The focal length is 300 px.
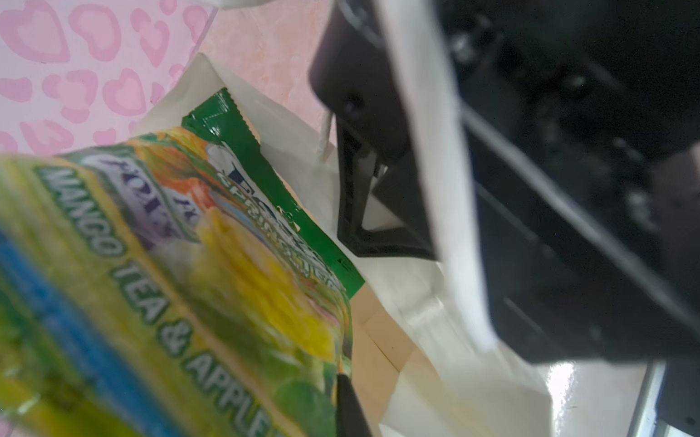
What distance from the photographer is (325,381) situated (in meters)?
0.087

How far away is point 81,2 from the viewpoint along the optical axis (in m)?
0.388

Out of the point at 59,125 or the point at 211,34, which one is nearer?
the point at 59,125

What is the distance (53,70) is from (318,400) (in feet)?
1.843

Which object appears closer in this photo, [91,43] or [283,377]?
[283,377]

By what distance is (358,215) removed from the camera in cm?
12.3

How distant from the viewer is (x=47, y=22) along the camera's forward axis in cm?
36.2

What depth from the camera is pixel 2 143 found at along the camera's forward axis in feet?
1.167

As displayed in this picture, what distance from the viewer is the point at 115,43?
0.441 metres

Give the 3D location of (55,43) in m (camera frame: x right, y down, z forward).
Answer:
(-0.408, -0.228, 0.375)

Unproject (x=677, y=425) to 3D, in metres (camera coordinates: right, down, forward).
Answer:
(0.274, 0.164, 0.293)

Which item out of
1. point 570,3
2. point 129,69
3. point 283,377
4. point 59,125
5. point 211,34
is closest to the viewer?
point 570,3

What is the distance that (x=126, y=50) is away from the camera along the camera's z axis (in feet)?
1.505

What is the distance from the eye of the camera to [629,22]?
42 millimetres

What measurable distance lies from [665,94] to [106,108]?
623 mm

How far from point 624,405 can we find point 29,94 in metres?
0.755

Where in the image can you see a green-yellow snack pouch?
[128,299]

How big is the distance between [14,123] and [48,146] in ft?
0.150
